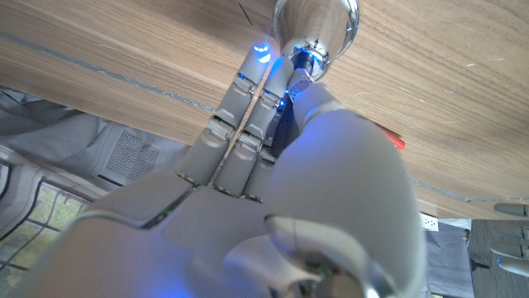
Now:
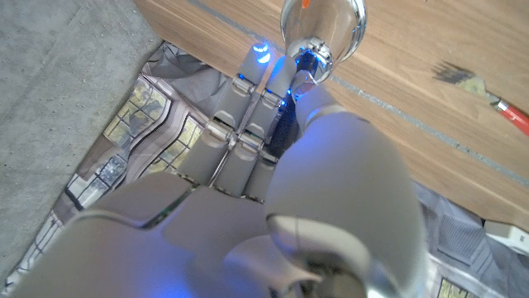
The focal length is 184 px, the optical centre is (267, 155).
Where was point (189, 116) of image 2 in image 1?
[44, 182]
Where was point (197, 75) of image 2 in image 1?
[60, 124]
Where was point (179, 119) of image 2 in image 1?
[27, 190]
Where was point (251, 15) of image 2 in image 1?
[84, 48]
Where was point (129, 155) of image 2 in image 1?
out of view
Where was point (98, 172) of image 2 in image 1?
out of view
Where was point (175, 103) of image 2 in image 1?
[17, 168]
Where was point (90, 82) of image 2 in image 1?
out of view
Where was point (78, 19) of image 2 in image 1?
out of view
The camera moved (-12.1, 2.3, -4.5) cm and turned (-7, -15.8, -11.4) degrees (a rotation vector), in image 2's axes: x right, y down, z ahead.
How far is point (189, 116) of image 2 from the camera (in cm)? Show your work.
Same point in image 1: (44, 182)
Lens distortion: small
Corrected for the turn = (44, 182) rotated by (7, 15.8, 11.4) degrees = (140, 126)
Parallax in x = 140 - 189 = -49 px
Pixels from centre = 140 - 267 = -127 px
Depth = (focal length × move right - pixels from centre × move ahead) / parallax = (184 × (-12.1) - (-127) × (-4.5)) / (-49) = (-2226.4 - 571.5) / (-49) = -2797.9 / (-49) = 57.1 cm
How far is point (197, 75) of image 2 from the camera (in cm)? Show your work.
Same point in image 1: (60, 124)
Lens distortion: small, but non-square pixels can throw off triangulation
Depth ≈ 63.4 cm
